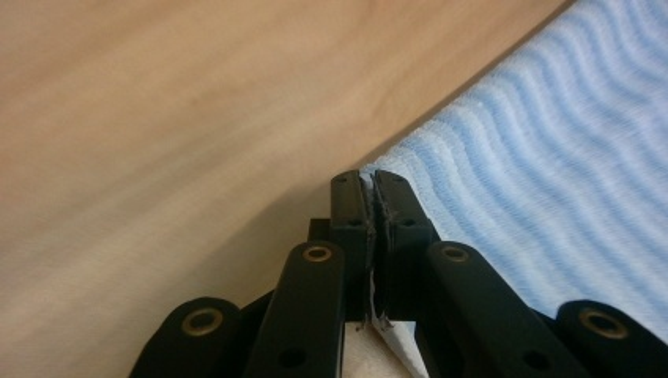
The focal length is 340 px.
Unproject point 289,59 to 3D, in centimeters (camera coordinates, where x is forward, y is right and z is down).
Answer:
(14.7, -1.9, -5.6)

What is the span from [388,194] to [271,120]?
65 mm

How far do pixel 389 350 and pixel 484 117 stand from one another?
101 mm

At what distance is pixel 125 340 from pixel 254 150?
0.075 m

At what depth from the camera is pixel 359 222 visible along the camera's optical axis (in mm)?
82

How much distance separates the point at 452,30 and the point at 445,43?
1.0 centimetres

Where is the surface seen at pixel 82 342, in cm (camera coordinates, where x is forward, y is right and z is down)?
(10.2, -7.6, 4.6)

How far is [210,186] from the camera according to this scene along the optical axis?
0.125 meters

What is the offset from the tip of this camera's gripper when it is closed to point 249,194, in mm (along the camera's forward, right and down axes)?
(13, -41, -6)

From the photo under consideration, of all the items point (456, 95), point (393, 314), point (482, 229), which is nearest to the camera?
point (393, 314)

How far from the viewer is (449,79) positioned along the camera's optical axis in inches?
6.25

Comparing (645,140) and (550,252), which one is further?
(645,140)

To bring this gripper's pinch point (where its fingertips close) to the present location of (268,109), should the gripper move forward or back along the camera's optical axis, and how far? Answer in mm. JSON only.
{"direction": "forward", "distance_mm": 24}

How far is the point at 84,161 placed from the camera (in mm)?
120

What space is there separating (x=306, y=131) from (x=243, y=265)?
0.057 metres

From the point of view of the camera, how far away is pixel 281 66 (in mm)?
145

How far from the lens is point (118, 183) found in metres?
0.120

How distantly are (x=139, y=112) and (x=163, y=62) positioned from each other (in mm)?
24

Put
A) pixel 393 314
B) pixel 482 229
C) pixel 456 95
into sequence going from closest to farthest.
pixel 393 314
pixel 482 229
pixel 456 95

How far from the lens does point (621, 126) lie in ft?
0.542

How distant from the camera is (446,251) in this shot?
75 mm

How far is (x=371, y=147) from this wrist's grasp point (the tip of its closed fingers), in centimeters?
3.7

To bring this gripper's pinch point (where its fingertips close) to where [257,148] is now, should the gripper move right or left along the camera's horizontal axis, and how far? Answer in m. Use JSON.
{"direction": "left", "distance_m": 0.039}

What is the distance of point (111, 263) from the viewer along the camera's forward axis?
112mm

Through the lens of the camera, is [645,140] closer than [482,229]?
No

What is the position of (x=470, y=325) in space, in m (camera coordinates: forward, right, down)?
(0.055, 0.022, 0.022)

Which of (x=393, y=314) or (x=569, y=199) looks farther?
(x=569, y=199)
